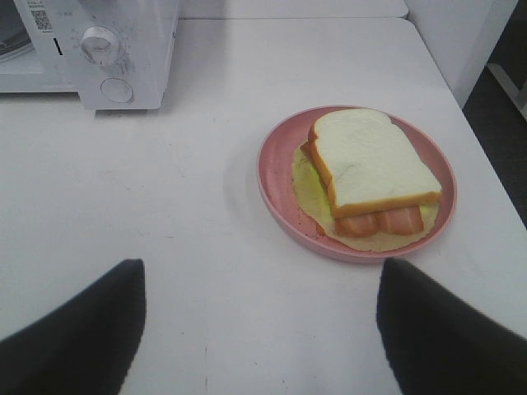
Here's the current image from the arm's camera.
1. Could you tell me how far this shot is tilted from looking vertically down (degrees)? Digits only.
38
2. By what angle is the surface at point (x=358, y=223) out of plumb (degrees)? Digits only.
52
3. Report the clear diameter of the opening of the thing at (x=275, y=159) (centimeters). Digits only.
19.7
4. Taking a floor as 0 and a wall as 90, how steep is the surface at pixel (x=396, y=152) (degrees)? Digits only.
1
